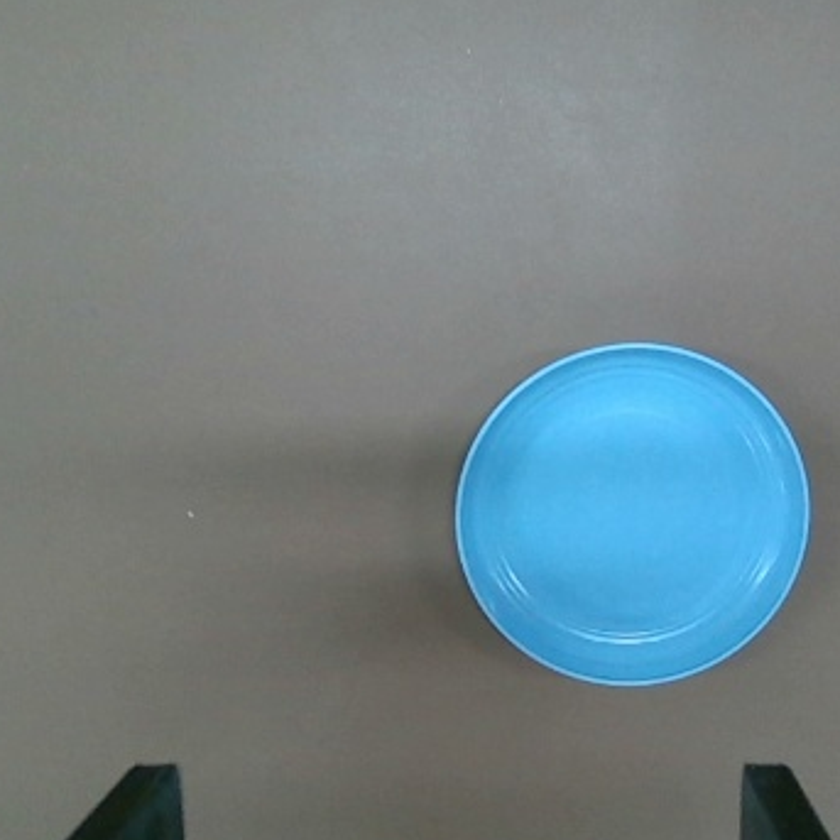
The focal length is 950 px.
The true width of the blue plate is 19.5 centimeters.
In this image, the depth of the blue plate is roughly 54.3 centimeters.
